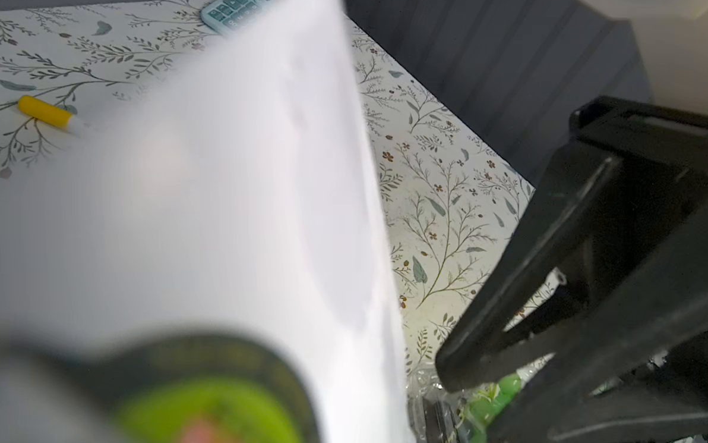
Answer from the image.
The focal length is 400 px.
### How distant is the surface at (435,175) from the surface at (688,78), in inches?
18 in

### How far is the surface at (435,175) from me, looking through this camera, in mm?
556 mm

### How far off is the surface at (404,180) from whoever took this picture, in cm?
52 cm

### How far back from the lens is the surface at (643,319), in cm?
8 cm

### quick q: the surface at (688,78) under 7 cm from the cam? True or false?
False

